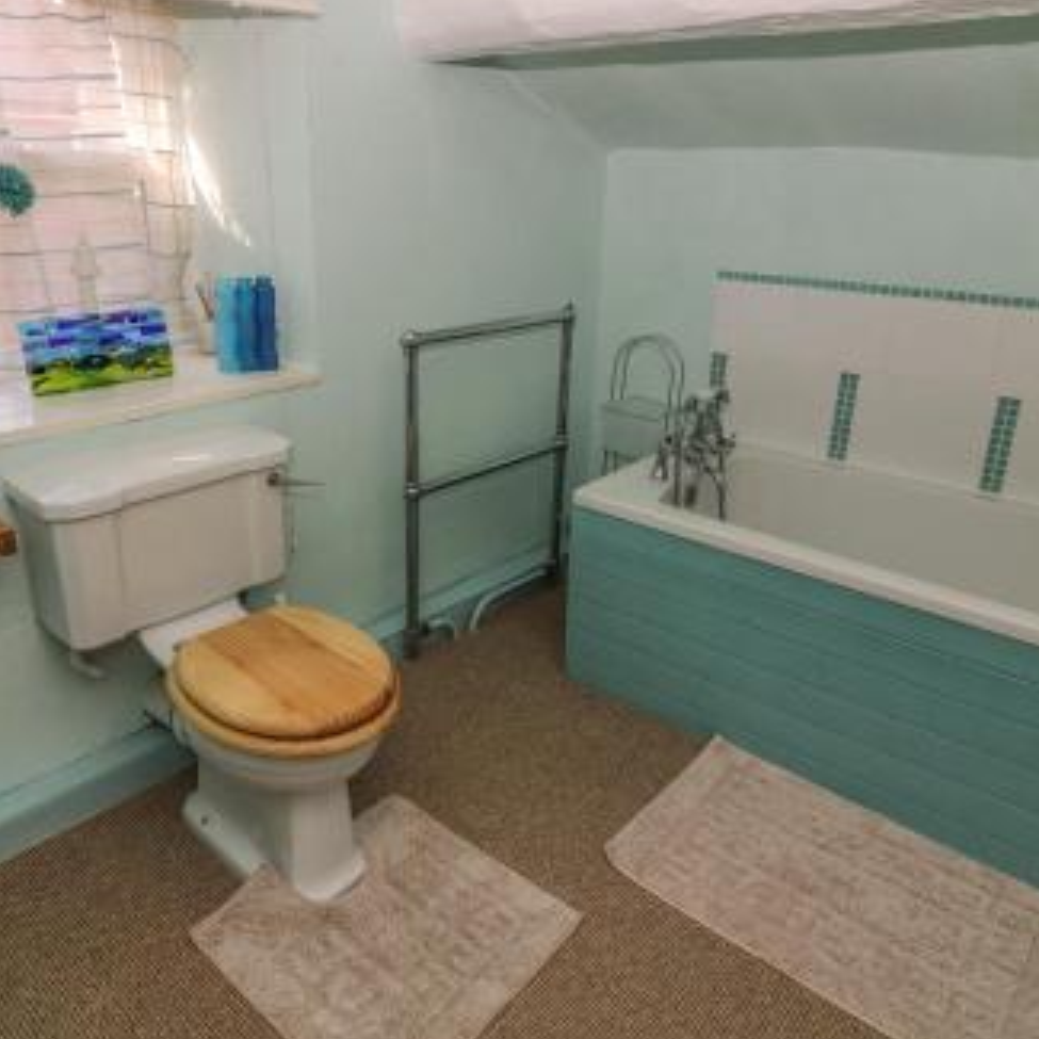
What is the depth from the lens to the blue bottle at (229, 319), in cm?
200.6
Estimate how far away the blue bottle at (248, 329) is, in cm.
199.7
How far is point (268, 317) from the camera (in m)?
2.027
